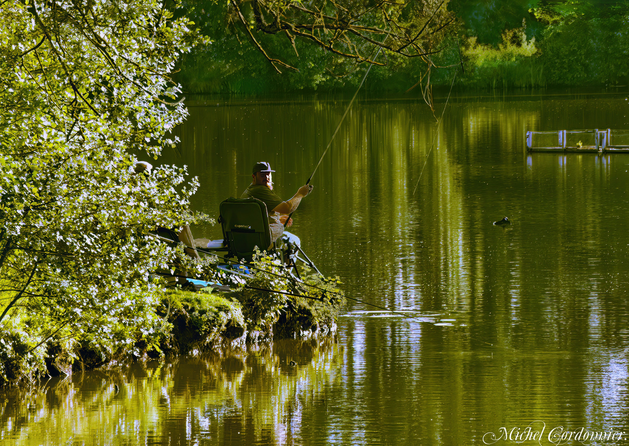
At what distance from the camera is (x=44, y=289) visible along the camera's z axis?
15.5 m

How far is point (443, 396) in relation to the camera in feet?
51.3

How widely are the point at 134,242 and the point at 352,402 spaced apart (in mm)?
2240

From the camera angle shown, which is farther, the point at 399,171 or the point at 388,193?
the point at 399,171

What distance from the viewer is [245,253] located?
19562 mm

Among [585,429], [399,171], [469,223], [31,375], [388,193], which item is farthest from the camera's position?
[399,171]

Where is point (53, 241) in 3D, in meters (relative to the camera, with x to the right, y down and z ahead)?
(-1.95, 0.14, 15.10)

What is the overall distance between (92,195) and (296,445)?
282 cm

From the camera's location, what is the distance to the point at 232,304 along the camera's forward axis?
61.3 feet

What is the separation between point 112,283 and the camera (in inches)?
619

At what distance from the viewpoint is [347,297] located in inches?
862

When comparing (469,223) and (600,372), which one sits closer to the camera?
(600,372)

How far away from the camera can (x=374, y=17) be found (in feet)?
50.7

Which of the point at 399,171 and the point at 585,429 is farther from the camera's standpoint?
the point at 399,171

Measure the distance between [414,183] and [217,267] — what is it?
1184 inches

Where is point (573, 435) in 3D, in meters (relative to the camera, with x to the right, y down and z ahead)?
(1.78, 1.45, 13.87)

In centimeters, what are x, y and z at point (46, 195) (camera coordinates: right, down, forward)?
(-195, -20, 1473)

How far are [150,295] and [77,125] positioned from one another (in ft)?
5.79

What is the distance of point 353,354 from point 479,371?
1554 mm

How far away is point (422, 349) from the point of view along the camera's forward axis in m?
18.5

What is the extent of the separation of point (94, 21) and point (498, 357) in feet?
21.1

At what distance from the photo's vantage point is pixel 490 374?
16.9 m

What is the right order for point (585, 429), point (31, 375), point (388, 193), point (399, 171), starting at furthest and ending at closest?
point (399, 171), point (388, 193), point (31, 375), point (585, 429)
